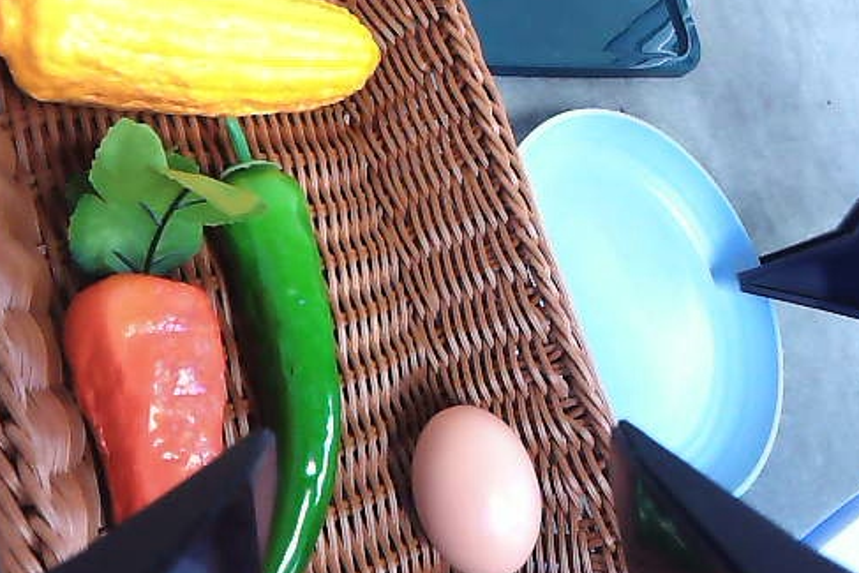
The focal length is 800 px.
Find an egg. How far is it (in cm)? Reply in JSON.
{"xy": [477, 492], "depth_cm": 27.4}
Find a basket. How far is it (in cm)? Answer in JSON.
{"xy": [450, 237], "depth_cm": 31.8}
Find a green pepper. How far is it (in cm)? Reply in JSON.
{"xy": [288, 362], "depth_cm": 25.6}
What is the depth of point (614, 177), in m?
0.444
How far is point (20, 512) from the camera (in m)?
0.186
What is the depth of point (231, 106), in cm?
27.2
